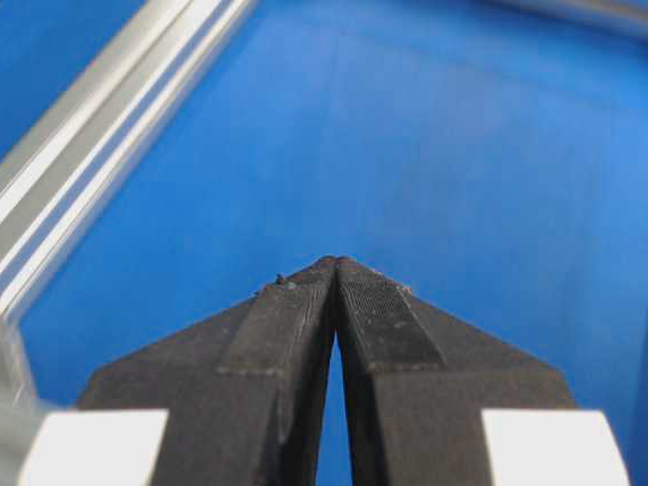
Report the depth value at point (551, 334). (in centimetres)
About 26.0 centimetres
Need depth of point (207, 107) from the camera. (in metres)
About 0.324 metres
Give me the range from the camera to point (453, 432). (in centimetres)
About 6.6 centimetres
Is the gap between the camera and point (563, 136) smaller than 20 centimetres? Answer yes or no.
No
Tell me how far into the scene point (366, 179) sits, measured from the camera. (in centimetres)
About 30.2 centimetres
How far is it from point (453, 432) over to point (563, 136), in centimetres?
About 28.0 centimetres
